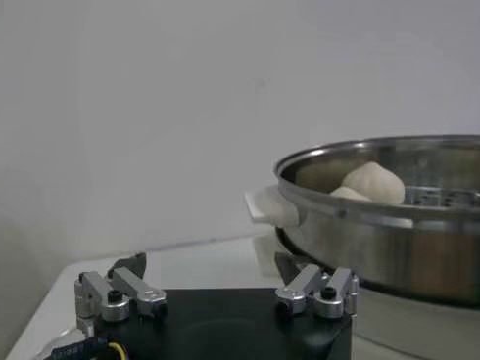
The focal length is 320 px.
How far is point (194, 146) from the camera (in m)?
0.659
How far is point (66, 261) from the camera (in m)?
0.700
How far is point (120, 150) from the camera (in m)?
0.650
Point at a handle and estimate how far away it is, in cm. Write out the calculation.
Location: (273, 210)
Edge pixels: (250, 214), (291, 203)
Apparent span = sqrt((291 - 250)**2 + (214 - 203)**2) = 42 px
Actual span ~ 4.2 cm
Distance from the camera = focal length * actual span / apparent span = 320 * 4.2 / 42 = 32.0 cm
